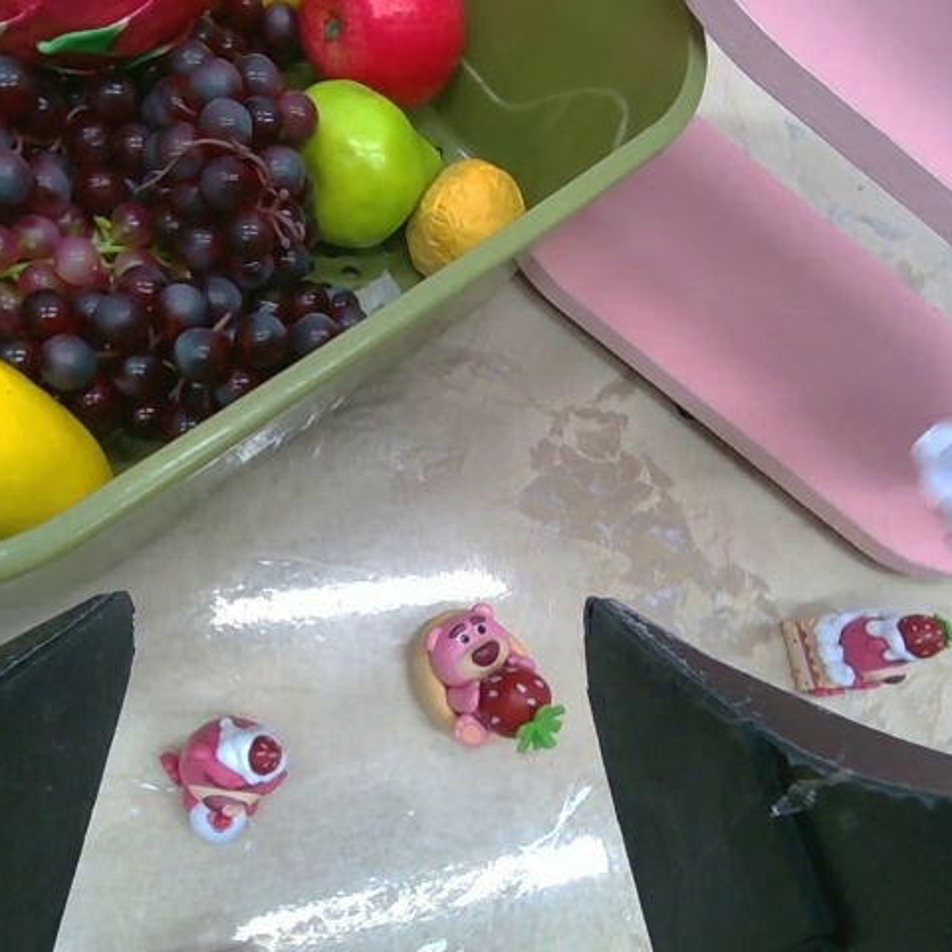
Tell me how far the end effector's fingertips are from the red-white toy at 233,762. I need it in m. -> I estimate 0.157 m.
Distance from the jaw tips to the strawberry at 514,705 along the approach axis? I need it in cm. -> About 6.3 cm, forward only.
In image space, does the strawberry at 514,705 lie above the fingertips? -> No.
